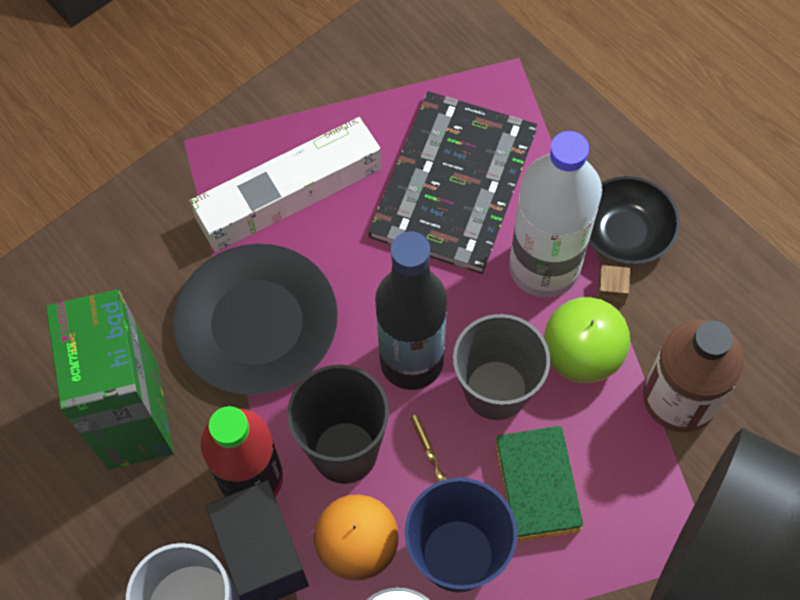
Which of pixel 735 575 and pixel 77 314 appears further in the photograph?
pixel 77 314

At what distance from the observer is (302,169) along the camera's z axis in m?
1.198

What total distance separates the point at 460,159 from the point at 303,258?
188 mm

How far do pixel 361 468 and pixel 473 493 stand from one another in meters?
0.099

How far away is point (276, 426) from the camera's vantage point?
1.134 m

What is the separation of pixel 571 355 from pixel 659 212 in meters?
0.202

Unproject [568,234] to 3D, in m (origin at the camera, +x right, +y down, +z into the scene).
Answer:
(0.145, -0.056, 1.066)

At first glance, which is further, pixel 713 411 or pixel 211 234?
pixel 211 234

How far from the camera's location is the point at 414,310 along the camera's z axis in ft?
3.290

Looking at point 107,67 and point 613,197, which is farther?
point 107,67

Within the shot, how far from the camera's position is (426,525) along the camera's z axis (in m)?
1.064

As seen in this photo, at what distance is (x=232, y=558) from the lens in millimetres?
1015

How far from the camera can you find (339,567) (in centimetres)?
103.0

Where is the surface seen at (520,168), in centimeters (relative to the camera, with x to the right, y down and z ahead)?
(11.9, -13.0, 122.7)

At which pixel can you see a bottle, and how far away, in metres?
[554,218], 1.044 metres

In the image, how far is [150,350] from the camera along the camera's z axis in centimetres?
112.8

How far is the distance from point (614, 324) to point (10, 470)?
1.833 feet

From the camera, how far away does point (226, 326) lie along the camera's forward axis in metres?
1.171
